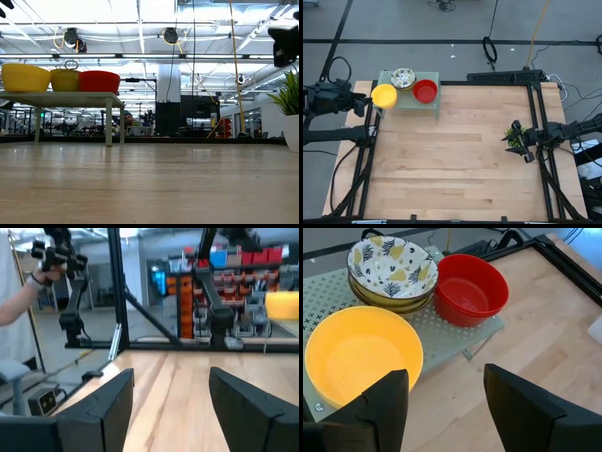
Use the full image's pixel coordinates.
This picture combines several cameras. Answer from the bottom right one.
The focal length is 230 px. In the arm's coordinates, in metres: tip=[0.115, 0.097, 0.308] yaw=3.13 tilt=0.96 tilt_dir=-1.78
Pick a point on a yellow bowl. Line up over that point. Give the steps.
Yellow bowl: pixel (364, 358)
Where the gripper would land: (377, 449)
Offset right in the image ≈ -0.040 m
Offset up in the image ≈ 0.072 m
Image right, in the arm's axes = (cos(yaw), sin(yaw)) = (cos(3.13), sin(3.13)) = (-1.000, 0.012)
Image up, in the arm's axes = (-sin(yaw), cos(yaw)) = (-0.012, -1.000)
Move = offset right × image right + offset up × image up = -0.040 × (-1.000, 0.012) + 0.072 × (-0.012, -1.000) = (0.039, -0.072) m
Goal = tip + move = (0.115, 0.097) + (0.039, -0.072) = (0.154, 0.025) m
Length of the move = √(0.039² + (-0.072)²) = 0.082 m
Lined up before moving (within 0.02 m)? 0.082 ≥ 0.02, so no
